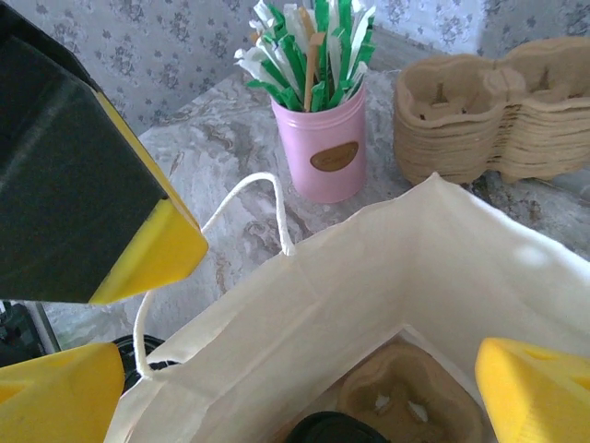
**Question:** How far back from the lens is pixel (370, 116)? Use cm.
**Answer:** 56.0 centimeters.

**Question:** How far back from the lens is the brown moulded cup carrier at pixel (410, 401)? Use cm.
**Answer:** 32.3 centimeters.

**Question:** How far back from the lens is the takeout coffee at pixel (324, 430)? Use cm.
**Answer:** 24.2 centimeters.

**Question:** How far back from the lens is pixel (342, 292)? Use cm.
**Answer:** 19.9 centimeters.

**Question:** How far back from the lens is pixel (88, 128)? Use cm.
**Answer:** 8.2 centimeters.

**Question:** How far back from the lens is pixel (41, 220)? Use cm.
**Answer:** 8.3 centimeters.

